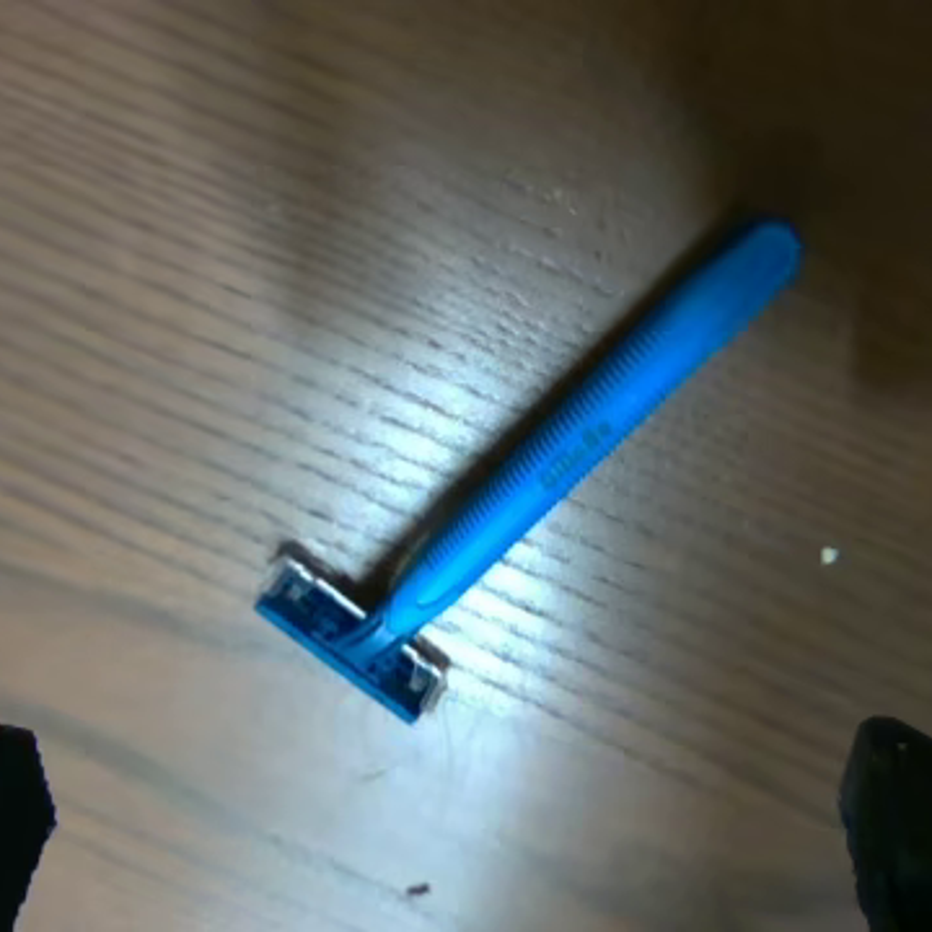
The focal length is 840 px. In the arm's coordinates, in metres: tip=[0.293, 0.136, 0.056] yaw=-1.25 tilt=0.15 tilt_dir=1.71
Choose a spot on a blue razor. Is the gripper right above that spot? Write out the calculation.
Blue razor: at (368, 643)
Going straight down, the gripper lands at: (468, 522)
Gap right in the picture: about -0.017 m
Gap up in the picture: about -0.025 m
Picture right, in the arm's axes = (cos(yaw), sin(yaw)) = (cos(-1.25), sin(-1.25)) = (0.315, -0.949)
Picture up, in the arm's axes = (-sin(yaw), cos(yaw)) = (0.949, 0.315)
Move = gap right * picture right + gap up * picture up = -0.017 * (0.315, -0.949) + (-0.025) * (0.949, 0.315) = (-0.029, 0.008) m
Goal = tip + move = (0.293, 0.136) + (-0.029, 0.008) = (0.264, 0.144) m
Length of the move = sqrt((-0.029)^2 + 0.008^2) = 0.030 m
Lined up (within 0.02 m)? 0.030 >= 0.02, so no
